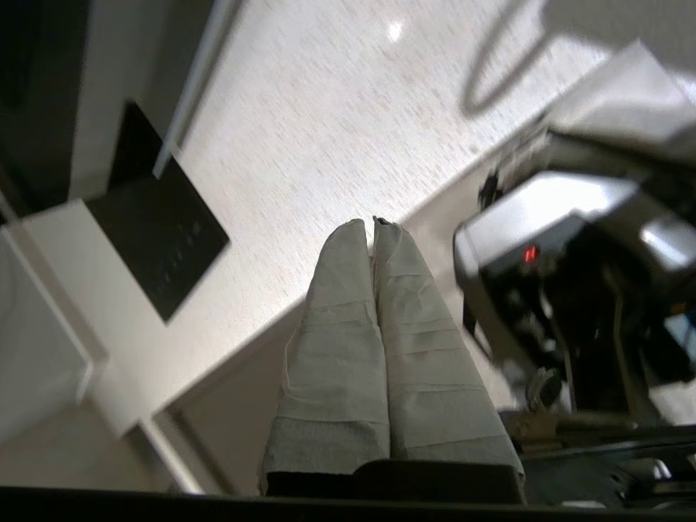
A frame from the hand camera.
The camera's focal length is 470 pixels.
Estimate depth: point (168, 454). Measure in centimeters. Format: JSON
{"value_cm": 110.6}
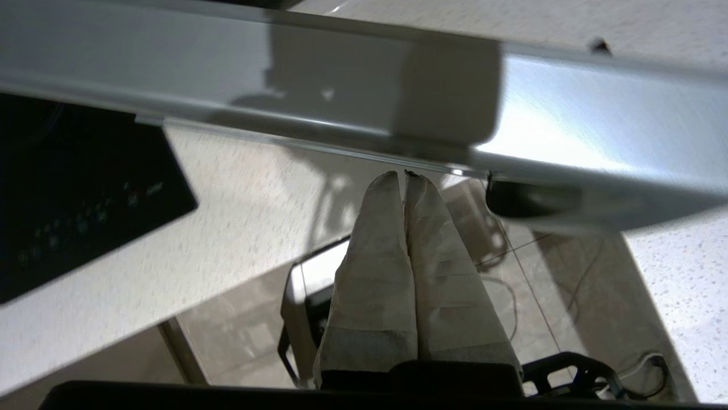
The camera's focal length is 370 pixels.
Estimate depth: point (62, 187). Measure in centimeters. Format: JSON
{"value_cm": 42.4}
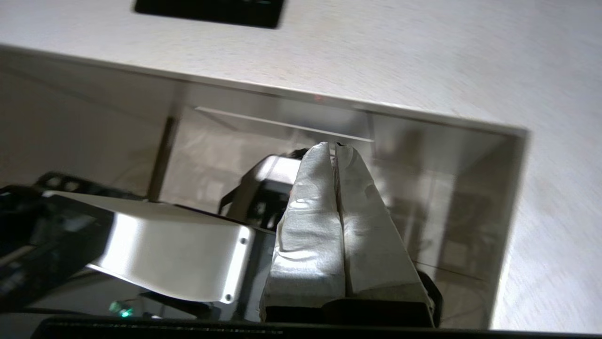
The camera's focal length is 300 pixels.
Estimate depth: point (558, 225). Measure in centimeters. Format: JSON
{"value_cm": 37.5}
